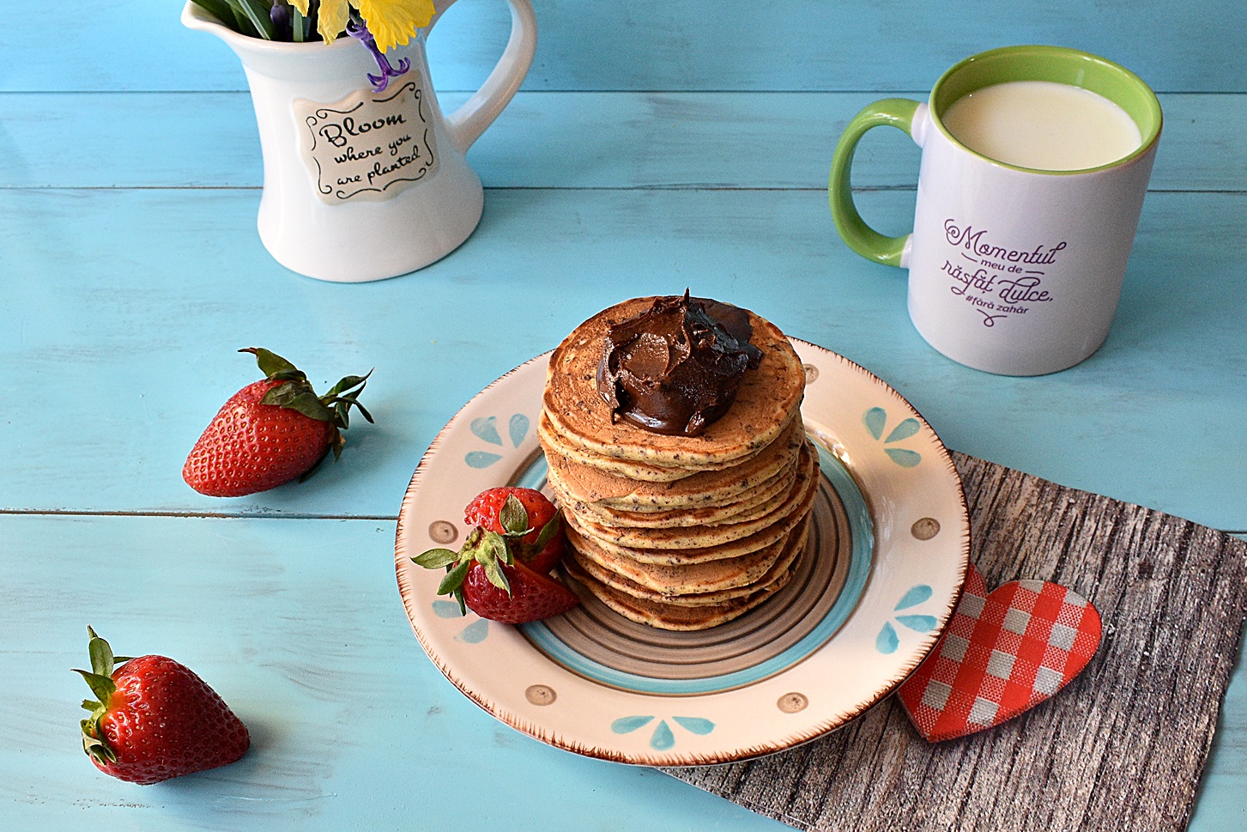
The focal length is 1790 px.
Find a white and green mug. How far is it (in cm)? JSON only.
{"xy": [1008, 219], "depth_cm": 63.6}
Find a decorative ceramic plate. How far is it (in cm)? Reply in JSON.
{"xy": [746, 658], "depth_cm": 59.0}
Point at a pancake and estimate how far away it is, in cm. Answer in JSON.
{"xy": [668, 450], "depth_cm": 55.1}
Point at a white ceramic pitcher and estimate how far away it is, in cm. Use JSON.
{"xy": [371, 143], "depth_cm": 70.0}
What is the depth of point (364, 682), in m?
0.609
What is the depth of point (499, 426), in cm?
64.9
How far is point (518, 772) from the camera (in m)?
0.584
